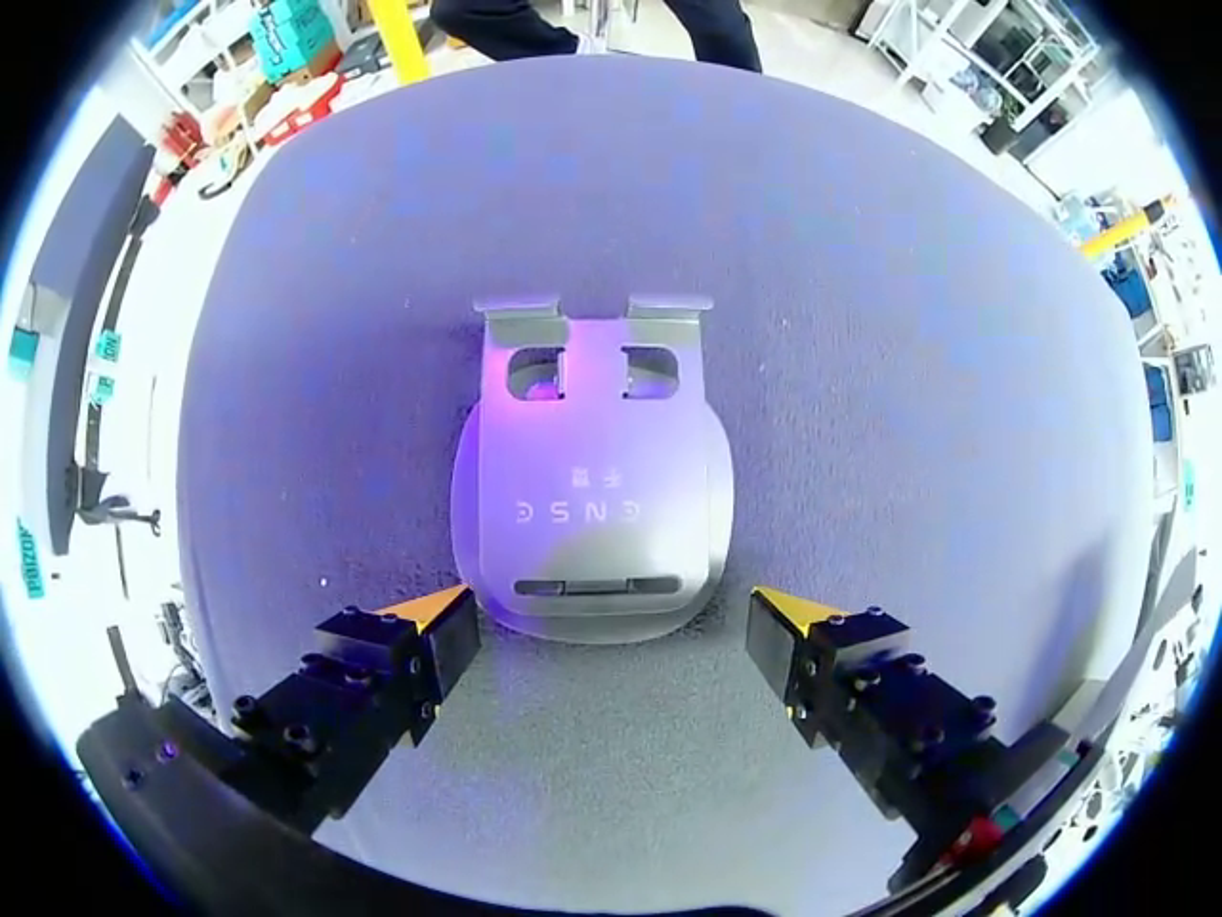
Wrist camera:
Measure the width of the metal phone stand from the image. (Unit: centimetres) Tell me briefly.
Close to 8 cm.
